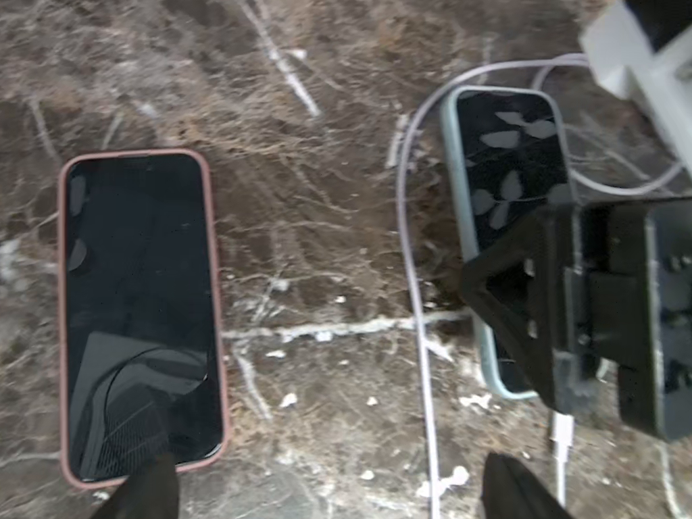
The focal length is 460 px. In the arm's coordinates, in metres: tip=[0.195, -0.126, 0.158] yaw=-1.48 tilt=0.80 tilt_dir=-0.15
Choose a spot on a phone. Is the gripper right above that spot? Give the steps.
Phone: pixel (144, 382)
Going straight down, the gripper lands at: (259, 413)
Error right in the image ≈ -0.056 m
Error up in the image ≈ 0.015 m
Image right, in the arm's axes = (cos(yaw), sin(yaw)) = (cos(-1.48), sin(-1.48)) = (0.091, -0.996)
Image up, in the arm's axes = (-sin(yaw), cos(yaw)) = (0.996, 0.091)
Move = error right × image right + error up × image up = -0.056 × (0.091, -0.996) + 0.015 × (0.996, 0.091) = (0.010, 0.057) m
Target = tip + move = (0.195, -0.126) + (0.010, 0.057) = (0.205, -0.069) m
Length of the move = √(0.010² + 0.057²) = 0.058 m
Lined up (within 0.02 m)? 0.058 ≥ 0.02, so no
